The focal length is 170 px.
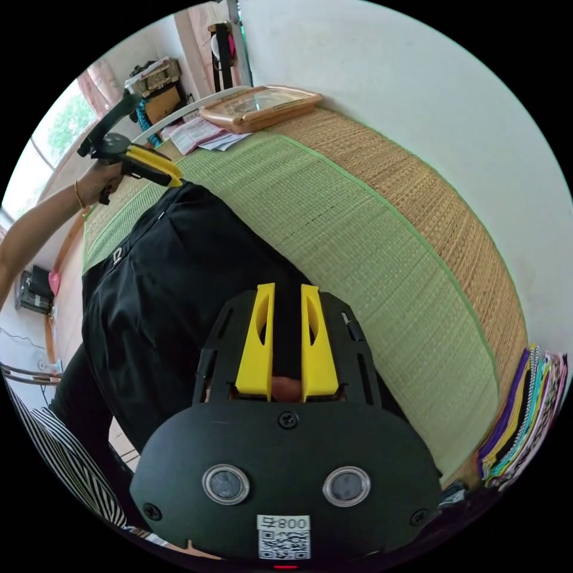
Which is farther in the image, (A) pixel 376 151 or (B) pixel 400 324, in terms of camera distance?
(A) pixel 376 151

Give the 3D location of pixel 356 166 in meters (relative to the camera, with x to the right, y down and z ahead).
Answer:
(0.181, -0.346, 0.365)

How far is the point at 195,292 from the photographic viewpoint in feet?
0.934

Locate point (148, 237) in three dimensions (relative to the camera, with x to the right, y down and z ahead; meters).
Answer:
(-0.356, -0.136, 0.319)

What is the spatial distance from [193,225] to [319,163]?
357mm

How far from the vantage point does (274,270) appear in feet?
0.958

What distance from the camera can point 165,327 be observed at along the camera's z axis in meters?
0.267

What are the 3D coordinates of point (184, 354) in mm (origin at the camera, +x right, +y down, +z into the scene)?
(-195, 114, 263)

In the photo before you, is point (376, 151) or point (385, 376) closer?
point (385, 376)

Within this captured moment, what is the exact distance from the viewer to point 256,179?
371 millimetres

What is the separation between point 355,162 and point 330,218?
0.237 m

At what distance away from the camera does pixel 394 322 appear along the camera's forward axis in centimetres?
27.6

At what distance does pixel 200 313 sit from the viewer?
0.280 metres

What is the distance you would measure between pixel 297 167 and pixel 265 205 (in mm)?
155

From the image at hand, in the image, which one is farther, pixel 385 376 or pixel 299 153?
pixel 299 153

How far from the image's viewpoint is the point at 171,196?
0.348 metres

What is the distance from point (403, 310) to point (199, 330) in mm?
383

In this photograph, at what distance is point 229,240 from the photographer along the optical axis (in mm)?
303

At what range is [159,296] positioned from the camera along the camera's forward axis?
281 mm

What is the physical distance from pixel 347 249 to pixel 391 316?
0.154 metres

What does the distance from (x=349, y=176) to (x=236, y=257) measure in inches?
13.68
